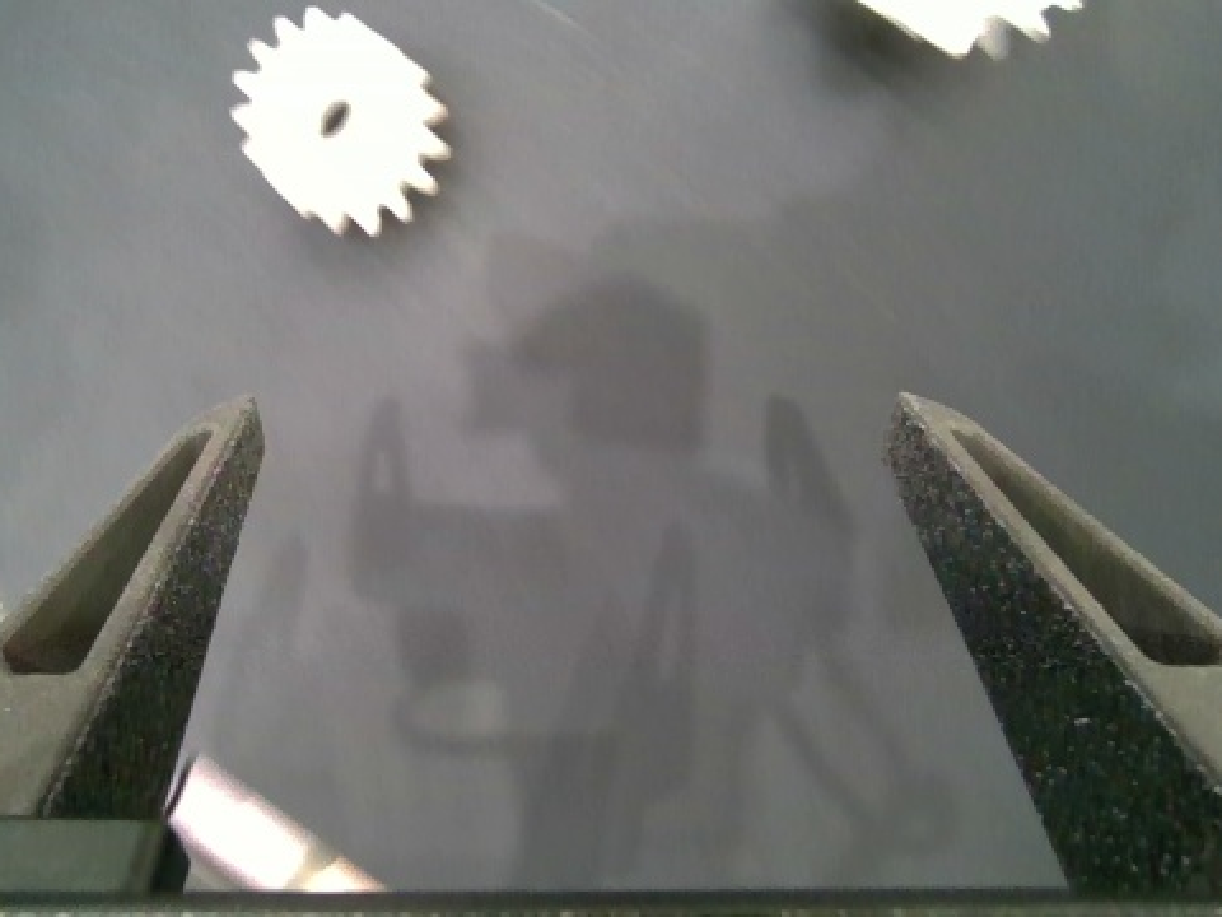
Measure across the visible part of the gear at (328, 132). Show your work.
True size ≈ 4.2 cm
Endpoints: (274, 187), (405, 56)
Size in pixels = sqrt((405 - 274)^2 + (187 - 56)^2) = 185 px
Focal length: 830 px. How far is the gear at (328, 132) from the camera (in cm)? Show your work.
Distance = focal length * true size / size in pixels = 830 * 4.2 / 185 = 18.8 cm
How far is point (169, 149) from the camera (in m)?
0.21
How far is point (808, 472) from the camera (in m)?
0.21
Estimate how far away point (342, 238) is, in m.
0.21
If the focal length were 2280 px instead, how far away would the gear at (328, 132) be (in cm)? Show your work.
Distance = focal length * true size / size in pixels = 2280 * 4.2 / 185 = 51.8 cm
